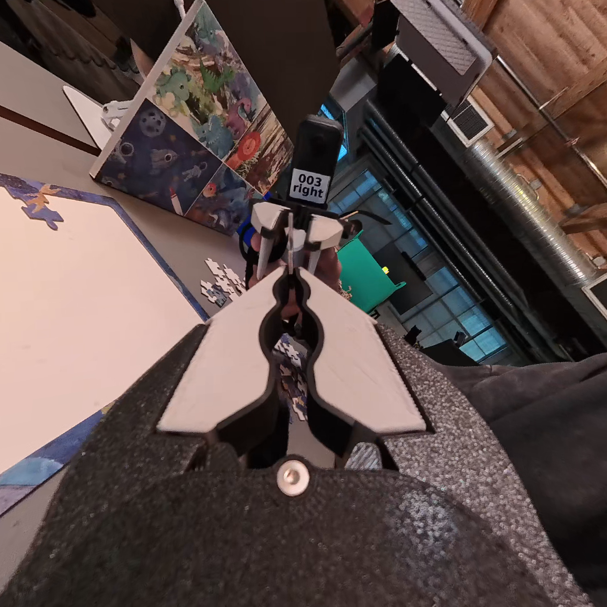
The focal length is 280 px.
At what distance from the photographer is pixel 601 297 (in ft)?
10.122

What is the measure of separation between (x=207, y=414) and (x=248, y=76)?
0.443 metres

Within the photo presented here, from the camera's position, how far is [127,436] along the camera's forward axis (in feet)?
0.203

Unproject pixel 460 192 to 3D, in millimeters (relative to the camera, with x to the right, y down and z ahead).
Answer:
(2647, -1877, 4748)

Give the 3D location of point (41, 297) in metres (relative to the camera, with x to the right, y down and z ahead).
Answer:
(-0.175, -0.005, 0.184)

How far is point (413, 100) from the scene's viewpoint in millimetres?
869

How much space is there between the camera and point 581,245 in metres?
3.701

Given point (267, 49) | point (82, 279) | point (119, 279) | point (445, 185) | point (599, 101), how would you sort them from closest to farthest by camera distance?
point (82, 279) → point (119, 279) → point (267, 49) → point (599, 101) → point (445, 185)

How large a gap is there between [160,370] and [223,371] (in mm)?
18

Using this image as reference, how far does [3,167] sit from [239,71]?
0.277m

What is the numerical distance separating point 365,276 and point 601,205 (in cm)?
358.8

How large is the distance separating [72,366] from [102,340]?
0.031m

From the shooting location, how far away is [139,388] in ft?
0.237

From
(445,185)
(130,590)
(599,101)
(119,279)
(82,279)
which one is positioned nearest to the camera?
(130,590)

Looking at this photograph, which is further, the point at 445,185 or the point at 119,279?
the point at 445,185

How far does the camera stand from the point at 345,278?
1.627 metres

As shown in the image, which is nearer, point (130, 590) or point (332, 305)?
point (130, 590)

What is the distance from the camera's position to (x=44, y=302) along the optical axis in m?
0.183

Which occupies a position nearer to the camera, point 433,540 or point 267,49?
point 433,540

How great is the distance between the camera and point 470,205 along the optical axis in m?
4.645

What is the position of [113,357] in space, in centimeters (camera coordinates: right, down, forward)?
(-13.7, 3.8, 20.0)

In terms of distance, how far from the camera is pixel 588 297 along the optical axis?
3208 mm
